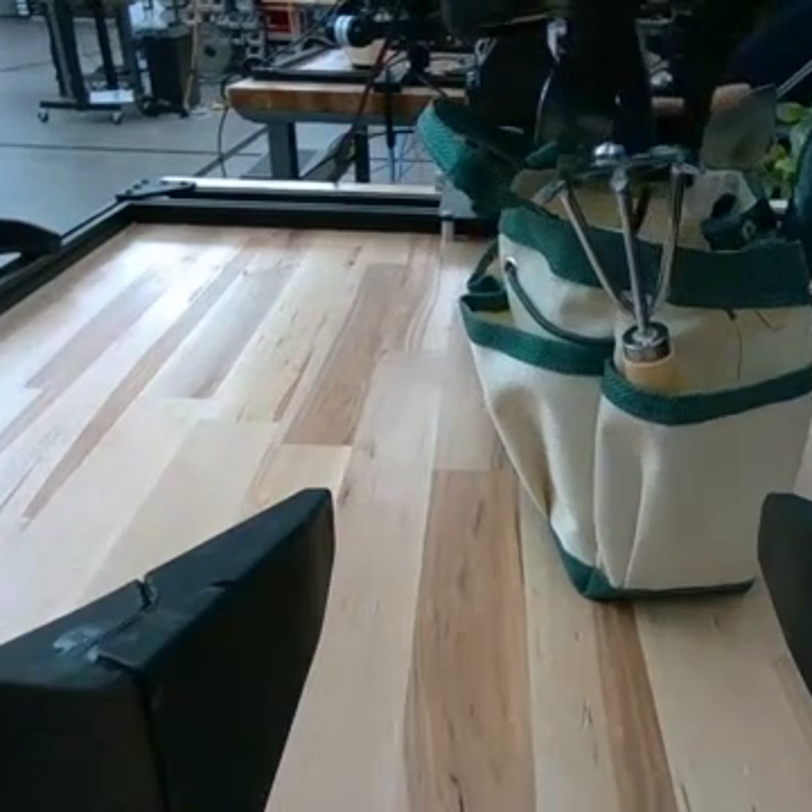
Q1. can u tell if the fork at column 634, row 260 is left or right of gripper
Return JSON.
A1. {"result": "right"}

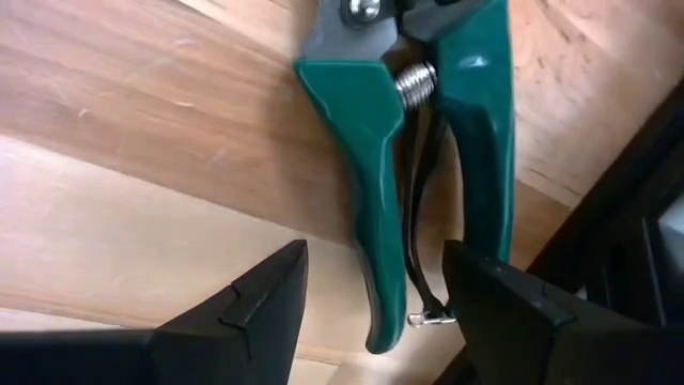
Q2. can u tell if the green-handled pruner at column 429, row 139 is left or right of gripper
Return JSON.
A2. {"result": "right"}

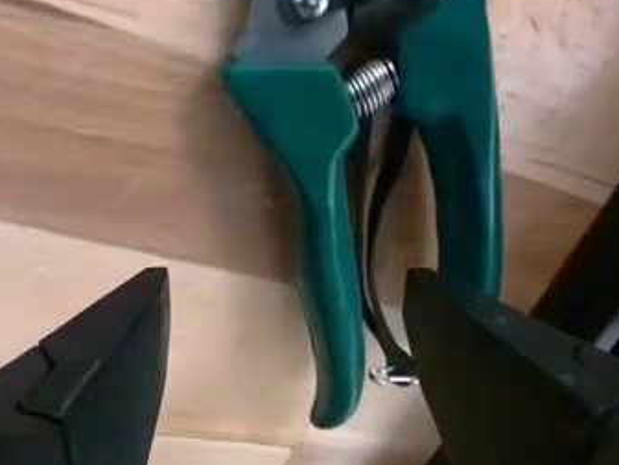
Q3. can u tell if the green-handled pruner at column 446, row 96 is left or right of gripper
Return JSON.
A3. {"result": "right"}

